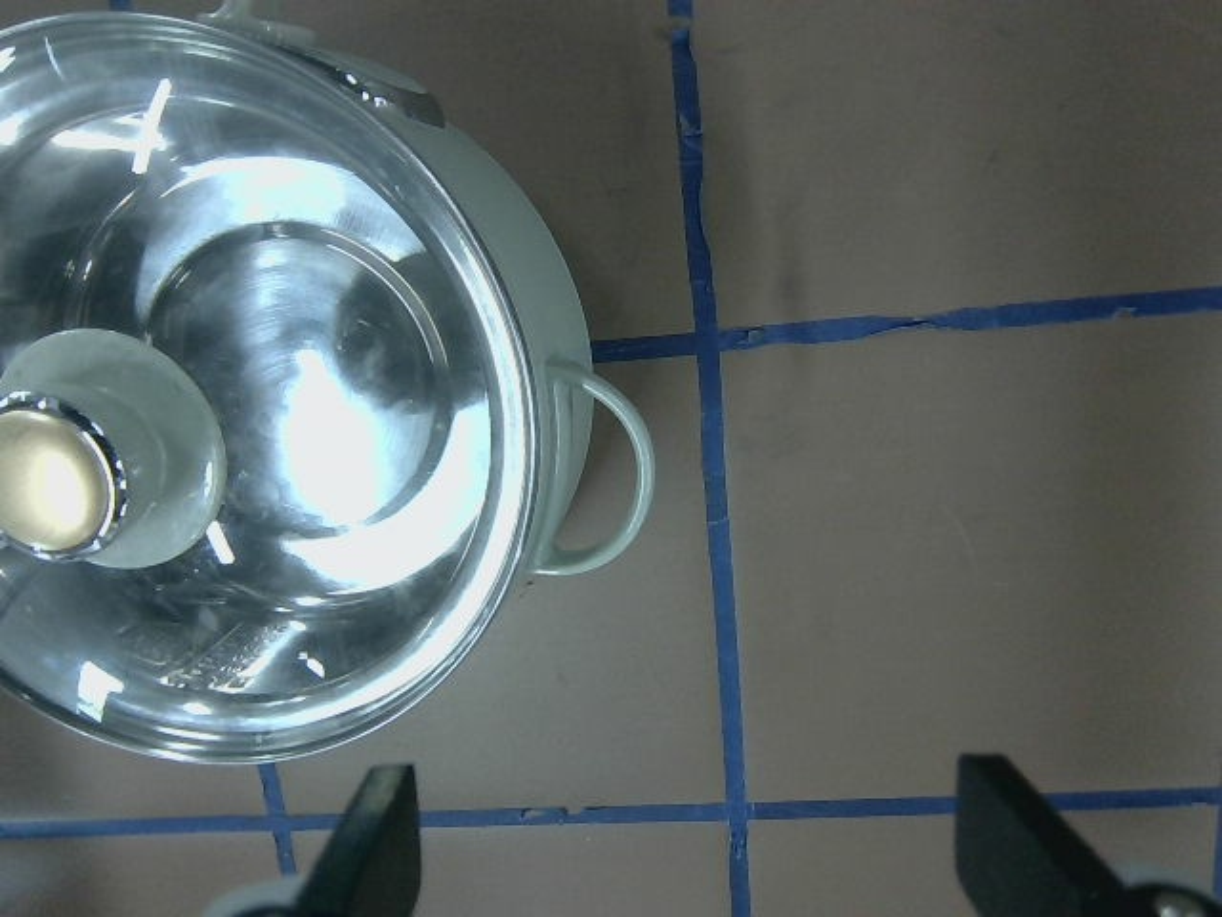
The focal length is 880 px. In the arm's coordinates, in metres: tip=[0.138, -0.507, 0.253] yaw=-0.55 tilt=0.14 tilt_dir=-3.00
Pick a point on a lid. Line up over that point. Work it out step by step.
Lid: at (327, 383)
Spot straight below the gripper: (700, 487)
Offset right in the picture ≈ -0.146 m
Offset up in the picture ≈ 0.055 m
Picture right, in the arm's axes = (cos(yaw), sin(yaw)) = (cos(-0.55), sin(-0.55)) = (0.853, -0.523)
Picture up, in the arm's axes = (-sin(yaw), cos(yaw)) = (0.523, 0.853)
Move = offset right × picture right + offset up × picture up = -0.146 × (0.853, -0.523) + 0.055 × (0.523, 0.853) = (-0.096, 0.123) m
New position = tip + move = (0.138, -0.507) + (-0.096, 0.123) = (0.042, -0.384) m
Distance to move = √((-0.096)² + 0.123²) = 0.156 m
Lined up to begin with (within 0.02 m)? 0.156 ≥ 0.02, so no
